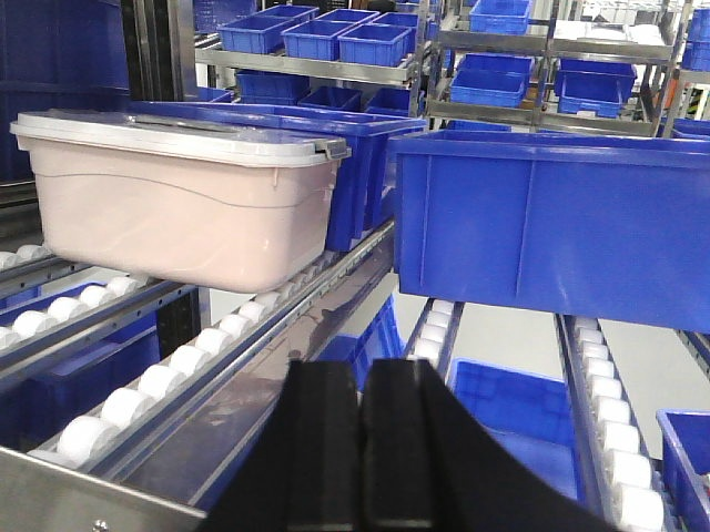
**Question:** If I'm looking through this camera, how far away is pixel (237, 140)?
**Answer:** Roughly 47.0 cm.

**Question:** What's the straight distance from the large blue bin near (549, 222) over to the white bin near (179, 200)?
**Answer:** I'd say 35.5 cm.

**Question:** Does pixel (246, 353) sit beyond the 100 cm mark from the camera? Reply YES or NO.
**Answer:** NO

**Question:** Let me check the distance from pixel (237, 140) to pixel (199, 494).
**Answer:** About 29.4 cm apart.

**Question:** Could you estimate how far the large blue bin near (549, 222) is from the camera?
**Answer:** 54.3 cm, roughly.

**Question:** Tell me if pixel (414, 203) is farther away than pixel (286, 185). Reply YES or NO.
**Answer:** YES

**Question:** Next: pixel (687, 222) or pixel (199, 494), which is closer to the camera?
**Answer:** Closer: pixel (199, 494)

